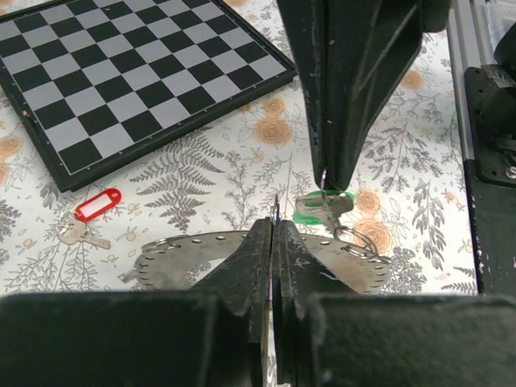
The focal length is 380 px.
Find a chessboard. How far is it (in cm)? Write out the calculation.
Location: (127, 61)
Edges: (16, 111), (225, 5)
Span in pixels = √((225 - 16)² + (111 - 5)²) = 234 px
Real span ≈ 31.3 cm
Depth = focal length × real span / span in pixels = 380 × 31.3 / 234 = 50.8 cm
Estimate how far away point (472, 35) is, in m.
0.60
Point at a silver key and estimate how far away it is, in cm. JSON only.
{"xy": [73, 234], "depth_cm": 36.8}
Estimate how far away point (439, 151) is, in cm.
46.5
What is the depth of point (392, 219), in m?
0.41
